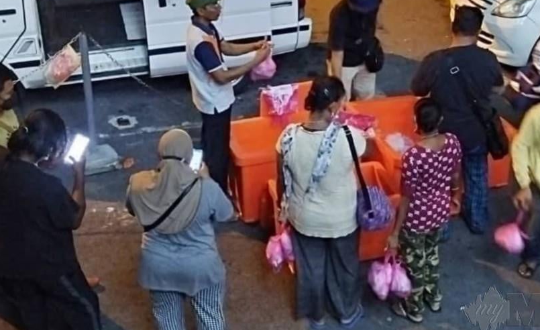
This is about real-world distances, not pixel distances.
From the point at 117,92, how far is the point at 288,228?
12.5 ft

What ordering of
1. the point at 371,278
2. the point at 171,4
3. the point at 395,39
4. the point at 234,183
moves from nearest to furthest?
the point at 371,278 < the point at 234,183 < the point at 171,4 < the point at 395,39

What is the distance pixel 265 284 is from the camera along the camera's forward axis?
6.24 metres

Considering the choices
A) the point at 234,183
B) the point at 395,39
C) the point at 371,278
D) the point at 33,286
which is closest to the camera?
the point at 33,286

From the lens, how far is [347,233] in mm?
5403

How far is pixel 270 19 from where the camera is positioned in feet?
27.7

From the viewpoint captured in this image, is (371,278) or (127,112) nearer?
(371,278)

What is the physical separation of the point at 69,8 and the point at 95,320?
203 inches

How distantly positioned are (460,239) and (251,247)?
154 centimetres

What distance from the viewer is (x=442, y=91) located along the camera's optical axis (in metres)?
6.15

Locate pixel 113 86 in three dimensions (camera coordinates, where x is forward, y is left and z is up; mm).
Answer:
(9008, 1563, 785)

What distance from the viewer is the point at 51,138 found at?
15.2ft

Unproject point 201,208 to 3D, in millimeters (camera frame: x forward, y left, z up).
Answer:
(4669, 353, -223)

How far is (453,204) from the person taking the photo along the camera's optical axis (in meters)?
6.81

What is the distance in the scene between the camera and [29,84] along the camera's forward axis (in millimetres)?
8283

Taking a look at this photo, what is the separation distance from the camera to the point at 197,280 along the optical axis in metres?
4.87

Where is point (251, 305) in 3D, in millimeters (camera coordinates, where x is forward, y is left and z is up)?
(6031, 125, -936)

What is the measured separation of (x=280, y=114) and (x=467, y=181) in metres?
1.50

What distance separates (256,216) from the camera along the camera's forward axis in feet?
22.3

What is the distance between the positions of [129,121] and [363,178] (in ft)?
11.2

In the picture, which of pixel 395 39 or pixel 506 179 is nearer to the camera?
pixel 506 179

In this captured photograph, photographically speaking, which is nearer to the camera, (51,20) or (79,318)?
(79,318)

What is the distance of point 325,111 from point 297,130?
207 mm
